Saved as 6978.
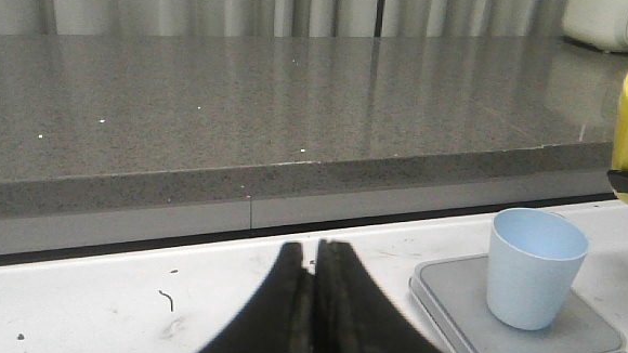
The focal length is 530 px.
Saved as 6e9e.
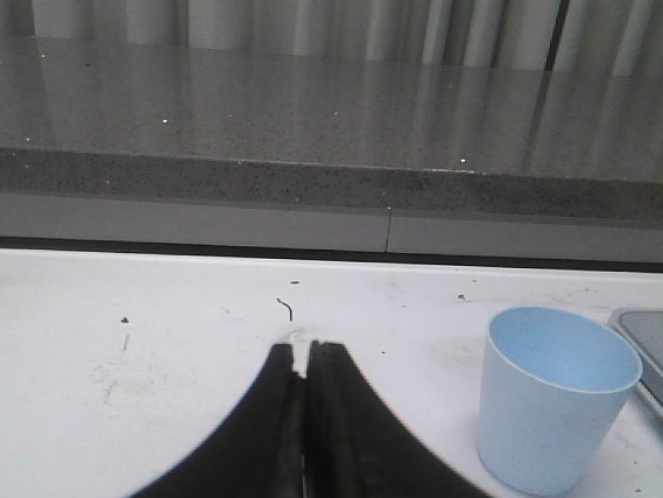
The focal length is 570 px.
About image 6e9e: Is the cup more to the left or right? Right.
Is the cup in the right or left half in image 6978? Right.
